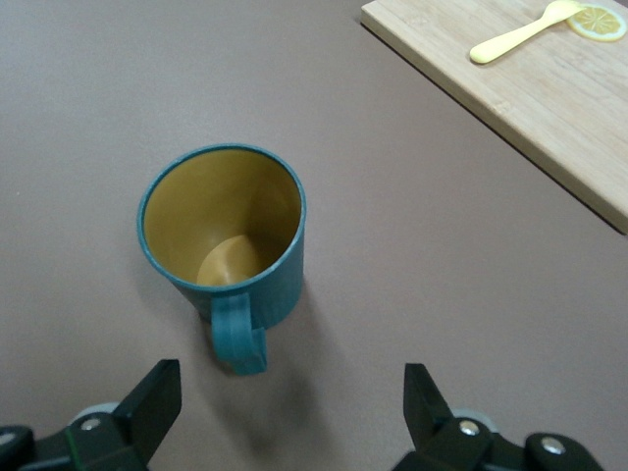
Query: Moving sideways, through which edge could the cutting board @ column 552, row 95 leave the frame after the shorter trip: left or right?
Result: right
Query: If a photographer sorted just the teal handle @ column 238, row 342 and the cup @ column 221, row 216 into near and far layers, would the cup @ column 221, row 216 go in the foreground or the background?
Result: the background
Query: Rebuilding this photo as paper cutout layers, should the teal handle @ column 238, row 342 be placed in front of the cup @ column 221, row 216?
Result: yes
